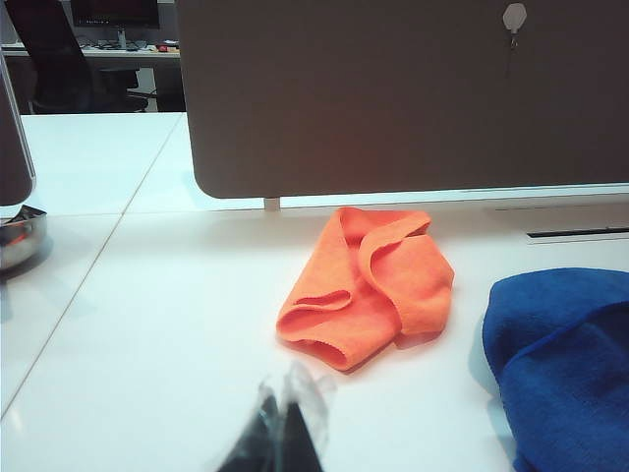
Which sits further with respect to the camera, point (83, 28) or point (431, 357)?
point (83, 28)

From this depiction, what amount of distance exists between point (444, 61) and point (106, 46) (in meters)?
3.60

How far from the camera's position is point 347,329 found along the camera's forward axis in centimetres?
36.9

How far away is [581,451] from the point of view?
9.71 inches

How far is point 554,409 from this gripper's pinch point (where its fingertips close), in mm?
236

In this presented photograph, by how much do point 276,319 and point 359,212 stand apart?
0.20 m

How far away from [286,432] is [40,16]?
2.88m

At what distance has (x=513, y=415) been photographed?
27.6 centimetres

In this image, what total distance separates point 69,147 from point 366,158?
65.2 centimetres

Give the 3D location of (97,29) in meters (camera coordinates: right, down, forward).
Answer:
(-1.727, -1.598, 3.439)

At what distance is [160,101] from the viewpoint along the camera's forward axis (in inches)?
136.52

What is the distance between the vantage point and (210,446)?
0.935 feet

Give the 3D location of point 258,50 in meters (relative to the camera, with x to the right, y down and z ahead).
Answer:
(-0.076, -0.223, 0.536)

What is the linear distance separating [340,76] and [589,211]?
410 mm

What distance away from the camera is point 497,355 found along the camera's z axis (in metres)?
0.32

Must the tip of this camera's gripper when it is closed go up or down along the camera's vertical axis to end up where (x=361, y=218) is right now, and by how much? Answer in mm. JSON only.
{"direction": "up", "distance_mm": 61}

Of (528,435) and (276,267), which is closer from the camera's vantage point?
(528,435)

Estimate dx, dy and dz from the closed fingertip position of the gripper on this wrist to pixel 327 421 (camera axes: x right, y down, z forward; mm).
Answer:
(13, 88, 210)

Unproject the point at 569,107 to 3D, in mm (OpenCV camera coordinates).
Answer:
(349, -183, 635)

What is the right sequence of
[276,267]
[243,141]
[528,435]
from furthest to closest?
[243,141] > [276,267] > [528,435]

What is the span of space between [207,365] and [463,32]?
496 mm

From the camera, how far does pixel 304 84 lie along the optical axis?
0.56 metres

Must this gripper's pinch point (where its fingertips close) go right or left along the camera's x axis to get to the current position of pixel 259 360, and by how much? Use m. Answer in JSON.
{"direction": "left", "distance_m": 0.041}

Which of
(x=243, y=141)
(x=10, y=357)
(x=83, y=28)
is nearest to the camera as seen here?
(x=10, y=357)

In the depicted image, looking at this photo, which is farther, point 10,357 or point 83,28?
point 83,28

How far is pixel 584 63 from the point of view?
609mm

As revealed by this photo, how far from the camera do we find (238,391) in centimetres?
32.7
